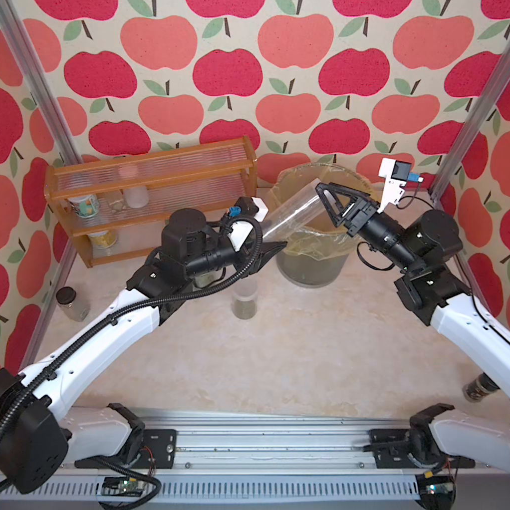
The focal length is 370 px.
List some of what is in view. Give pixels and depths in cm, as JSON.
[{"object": "small glass jar on shelf", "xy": [118, 208], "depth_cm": 96.5}, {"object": "white bottle on shelf", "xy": [137, 197], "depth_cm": 96.9}, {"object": "yellow container lower shelf", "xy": [102, 240], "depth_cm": 103.8}, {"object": "small black lid spice jar", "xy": [78, 310], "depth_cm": 91.0}]
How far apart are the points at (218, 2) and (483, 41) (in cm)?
65.3
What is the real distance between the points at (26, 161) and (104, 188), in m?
0.263
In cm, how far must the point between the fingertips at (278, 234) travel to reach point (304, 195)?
9.1
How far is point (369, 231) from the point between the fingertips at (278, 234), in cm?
16.5
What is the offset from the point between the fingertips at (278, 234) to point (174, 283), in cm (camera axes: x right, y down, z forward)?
-17.1, 7.2, -13.6
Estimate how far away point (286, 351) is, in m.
0.892
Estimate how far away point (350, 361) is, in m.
0.872
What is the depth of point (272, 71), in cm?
97.1
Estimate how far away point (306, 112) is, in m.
1.057
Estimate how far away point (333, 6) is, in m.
0.859
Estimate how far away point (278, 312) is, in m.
0.952
